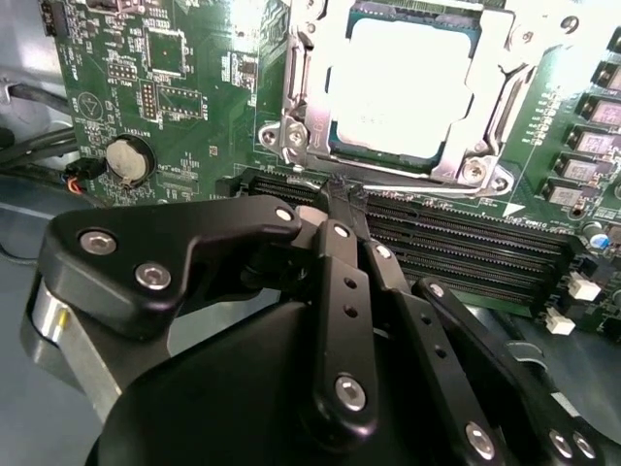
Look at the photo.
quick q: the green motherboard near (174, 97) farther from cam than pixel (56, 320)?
Yes.

